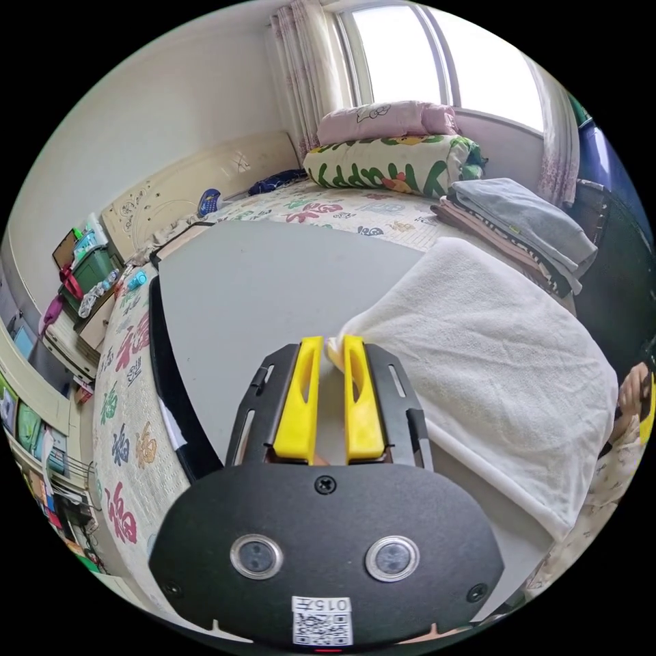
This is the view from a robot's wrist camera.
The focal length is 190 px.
depth reading for the spot at pixel (326, 405) = 0.284 m.
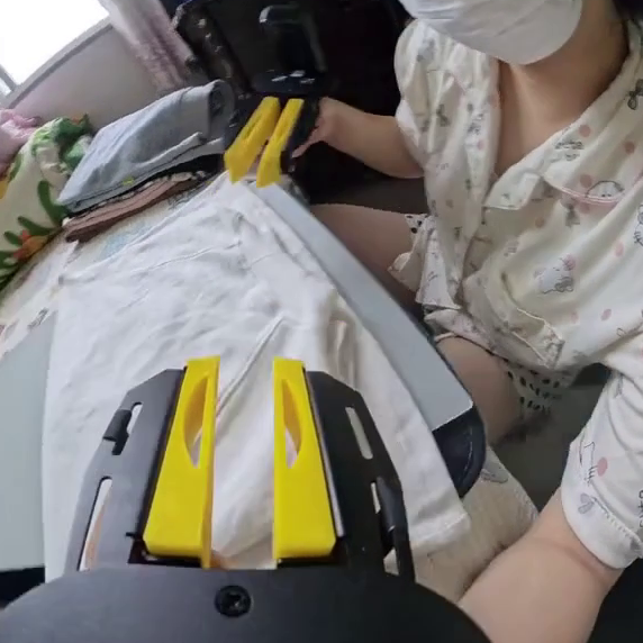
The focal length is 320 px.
depth reading for the spot at pixel (45, 227) = 1.161 m.
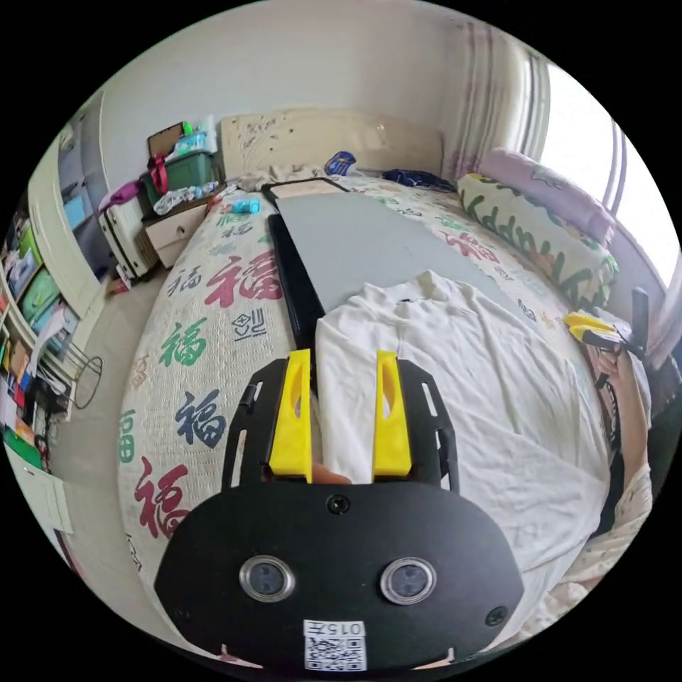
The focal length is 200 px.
depth reading for the spot at pixel (233, 209) = 1.079 m.
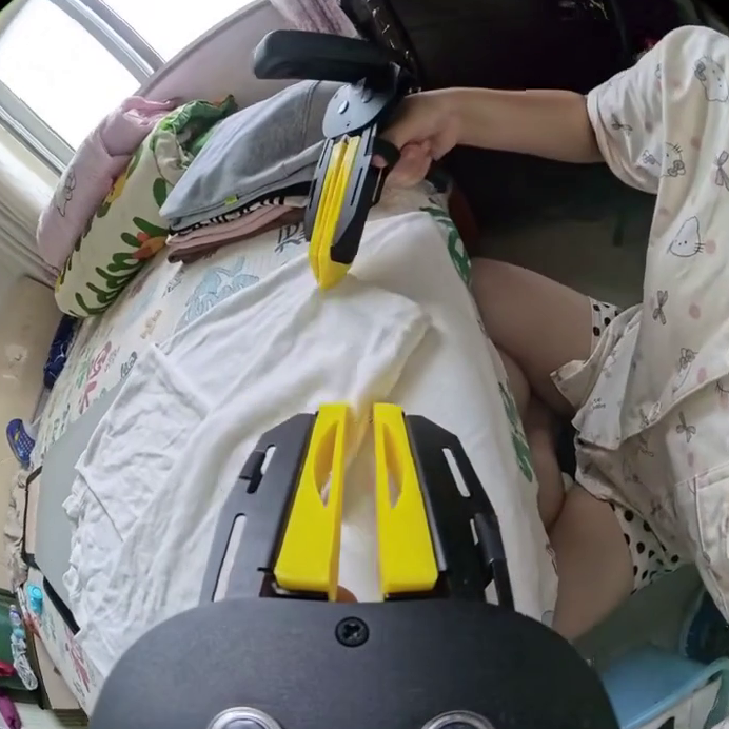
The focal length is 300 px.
depth reading for the spot at pixel (571, 362) = 0.601 m.
